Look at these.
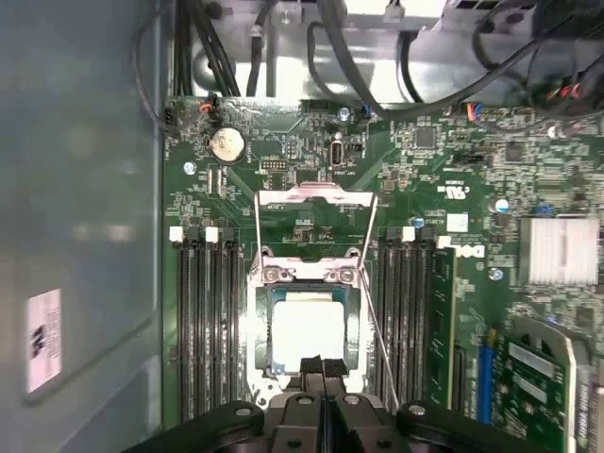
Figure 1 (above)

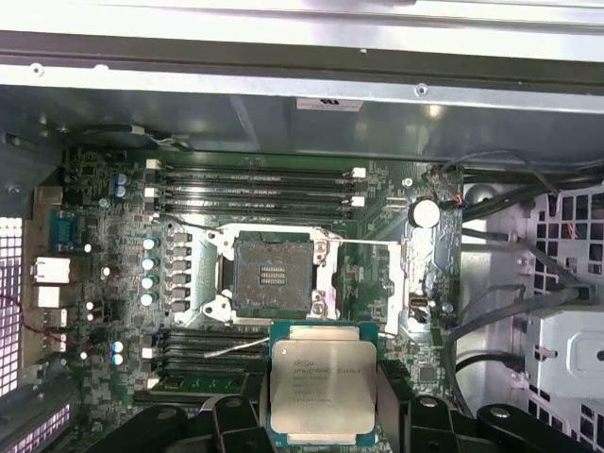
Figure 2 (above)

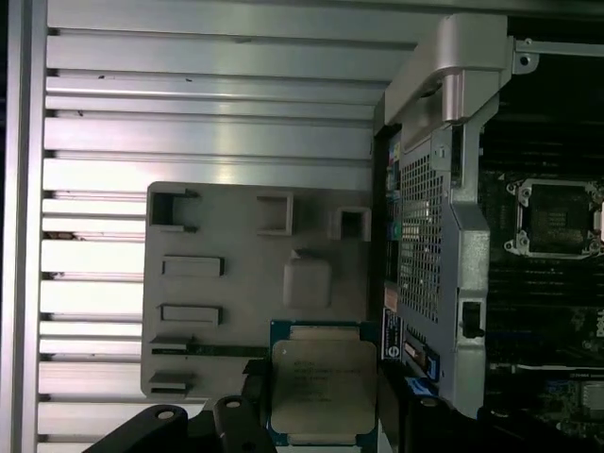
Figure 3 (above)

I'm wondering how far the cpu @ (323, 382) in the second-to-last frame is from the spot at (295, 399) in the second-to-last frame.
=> 0.5 inches
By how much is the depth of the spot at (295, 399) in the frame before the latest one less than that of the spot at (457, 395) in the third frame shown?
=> 2.2 inches
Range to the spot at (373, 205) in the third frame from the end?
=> 9.2 inches
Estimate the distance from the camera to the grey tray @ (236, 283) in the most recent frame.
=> 14.1 inches
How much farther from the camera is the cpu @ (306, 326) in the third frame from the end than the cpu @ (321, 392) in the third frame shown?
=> 3.3 inches
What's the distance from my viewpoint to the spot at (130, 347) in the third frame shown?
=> 14.2 inches
